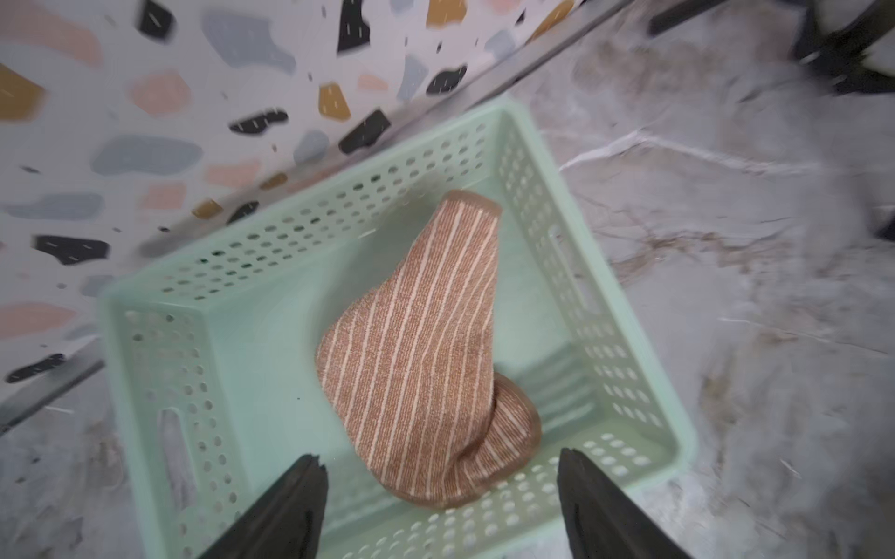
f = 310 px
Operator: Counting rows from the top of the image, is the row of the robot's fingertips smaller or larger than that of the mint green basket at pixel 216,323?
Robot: larger
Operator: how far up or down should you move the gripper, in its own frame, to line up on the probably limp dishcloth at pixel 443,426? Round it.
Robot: down 4 inches
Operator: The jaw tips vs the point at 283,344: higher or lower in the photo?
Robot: lower
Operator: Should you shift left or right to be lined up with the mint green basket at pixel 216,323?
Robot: left
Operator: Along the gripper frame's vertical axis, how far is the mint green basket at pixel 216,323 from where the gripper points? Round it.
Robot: down 3 inches
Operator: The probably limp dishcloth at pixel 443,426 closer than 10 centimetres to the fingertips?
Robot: no
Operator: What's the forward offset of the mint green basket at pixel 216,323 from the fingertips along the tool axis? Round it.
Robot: 7 inches
